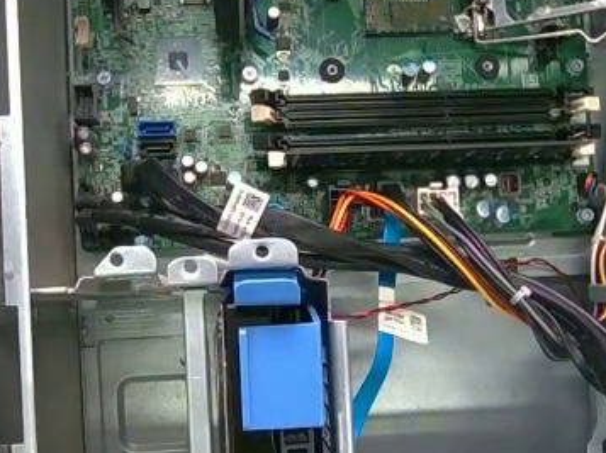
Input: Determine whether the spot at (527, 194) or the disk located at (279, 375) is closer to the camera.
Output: the disk located at (279, 375)
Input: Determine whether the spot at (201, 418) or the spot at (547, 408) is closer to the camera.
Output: the spot at (201, 418)
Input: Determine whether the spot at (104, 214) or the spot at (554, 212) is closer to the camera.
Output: the spot at (104, 214)
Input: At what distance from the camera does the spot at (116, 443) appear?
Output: about 308 mm
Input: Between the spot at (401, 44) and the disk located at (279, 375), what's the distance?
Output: about 211 mm
